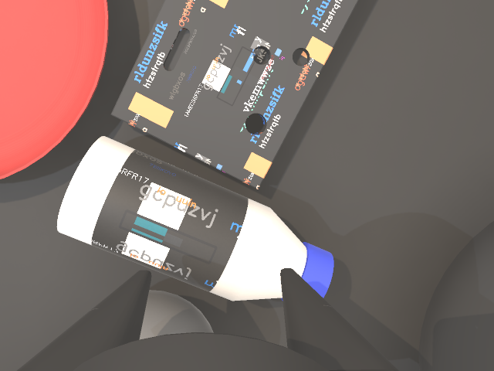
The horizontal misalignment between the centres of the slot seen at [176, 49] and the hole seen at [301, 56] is 5.6 cm.
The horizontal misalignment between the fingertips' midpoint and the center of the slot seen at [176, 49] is 8.8 cm.
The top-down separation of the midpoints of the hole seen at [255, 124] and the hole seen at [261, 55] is 3.1 cm.
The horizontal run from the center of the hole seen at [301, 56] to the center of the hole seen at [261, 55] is 1.8 cm.
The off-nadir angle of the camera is 11 deg.
